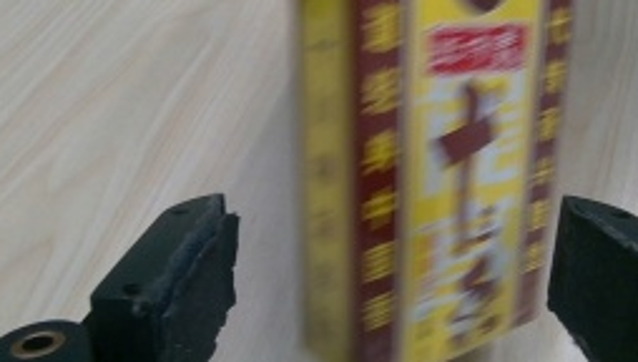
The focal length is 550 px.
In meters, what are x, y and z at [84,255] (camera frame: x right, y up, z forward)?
(-0.080, -0.025, 0.189)

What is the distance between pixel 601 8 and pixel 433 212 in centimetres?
18.1

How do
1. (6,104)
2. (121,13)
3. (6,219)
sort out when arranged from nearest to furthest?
(6,219) < (6,104) < (121,13)

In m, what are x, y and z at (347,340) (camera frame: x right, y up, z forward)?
(0.006, -0.034, 0.116)

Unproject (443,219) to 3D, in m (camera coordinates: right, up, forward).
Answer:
(0.027, -0.008, 0.117)

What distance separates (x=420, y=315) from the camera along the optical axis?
4.70 inches

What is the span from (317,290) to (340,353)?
15 mm

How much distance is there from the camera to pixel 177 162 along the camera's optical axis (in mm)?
210

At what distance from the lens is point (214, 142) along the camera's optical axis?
8.41 inches

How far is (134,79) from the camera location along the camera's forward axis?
0.239 m

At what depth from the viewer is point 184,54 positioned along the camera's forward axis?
0.810ft

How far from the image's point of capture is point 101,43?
25.6 cm

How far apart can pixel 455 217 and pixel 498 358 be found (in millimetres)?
59

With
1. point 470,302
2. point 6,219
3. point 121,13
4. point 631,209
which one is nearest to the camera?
point 470,302

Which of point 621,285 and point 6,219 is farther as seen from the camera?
point 6,219

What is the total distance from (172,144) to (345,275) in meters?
0.125

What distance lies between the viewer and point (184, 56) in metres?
0.245

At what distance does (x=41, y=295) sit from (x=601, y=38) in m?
0.237

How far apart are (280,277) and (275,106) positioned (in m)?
0.077

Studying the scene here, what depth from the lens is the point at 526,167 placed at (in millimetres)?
124

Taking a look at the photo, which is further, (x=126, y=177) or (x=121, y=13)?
(x=121, y=13)

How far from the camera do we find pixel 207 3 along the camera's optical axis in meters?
0.267

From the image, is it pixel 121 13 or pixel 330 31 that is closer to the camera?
pixel 330 31
